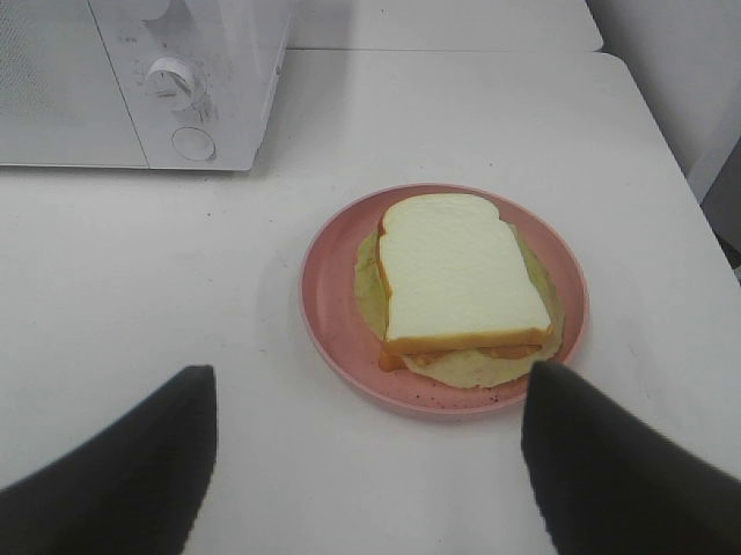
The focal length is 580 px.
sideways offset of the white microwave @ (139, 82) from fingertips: 17.4 cm to the left
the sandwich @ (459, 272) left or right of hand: right
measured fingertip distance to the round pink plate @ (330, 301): 32.1 cm
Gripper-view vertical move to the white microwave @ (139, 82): up
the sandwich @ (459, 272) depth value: 40.3 cm
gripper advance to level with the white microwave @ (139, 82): 38.1 cm
